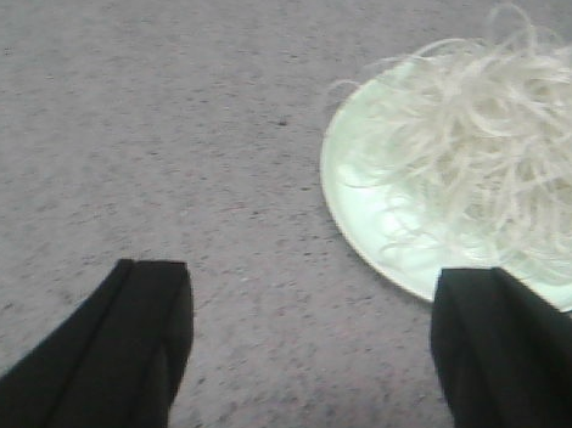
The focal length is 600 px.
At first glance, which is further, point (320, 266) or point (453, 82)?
point (320, 266)

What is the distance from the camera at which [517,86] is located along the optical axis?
0.274 meters

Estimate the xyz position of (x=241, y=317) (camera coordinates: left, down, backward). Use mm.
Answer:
(22, 52, -306)

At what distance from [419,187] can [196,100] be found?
173 millimetres

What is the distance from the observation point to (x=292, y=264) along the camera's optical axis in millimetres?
322

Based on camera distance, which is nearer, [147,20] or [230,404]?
[230,404]

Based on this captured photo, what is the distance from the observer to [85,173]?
14.45 inches

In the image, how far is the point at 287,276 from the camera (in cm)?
31.8

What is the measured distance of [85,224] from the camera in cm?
34.5

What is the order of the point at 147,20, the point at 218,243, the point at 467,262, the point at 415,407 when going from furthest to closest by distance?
the point at 147,20, the point at 218,243, the point at 467,262, the point at 415,407

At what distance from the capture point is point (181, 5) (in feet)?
1.515

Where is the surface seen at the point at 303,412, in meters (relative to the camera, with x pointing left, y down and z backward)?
(-0.008, 0.089, -0.278)

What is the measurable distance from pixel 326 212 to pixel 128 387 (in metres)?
0.261

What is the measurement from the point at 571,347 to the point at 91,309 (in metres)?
0.071

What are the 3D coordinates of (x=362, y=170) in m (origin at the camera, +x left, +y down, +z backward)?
(-0.043, -0.024, -0.333)

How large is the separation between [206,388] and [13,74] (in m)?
0.271

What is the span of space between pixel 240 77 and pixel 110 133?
94 mm

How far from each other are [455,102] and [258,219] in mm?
126

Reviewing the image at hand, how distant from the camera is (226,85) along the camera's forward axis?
40.5 cm

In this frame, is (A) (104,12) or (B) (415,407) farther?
(A) (104,12)

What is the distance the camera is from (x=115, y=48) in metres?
0.435

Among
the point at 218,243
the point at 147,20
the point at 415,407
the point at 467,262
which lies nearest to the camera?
the point at 415,407

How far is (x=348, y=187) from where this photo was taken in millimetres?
329
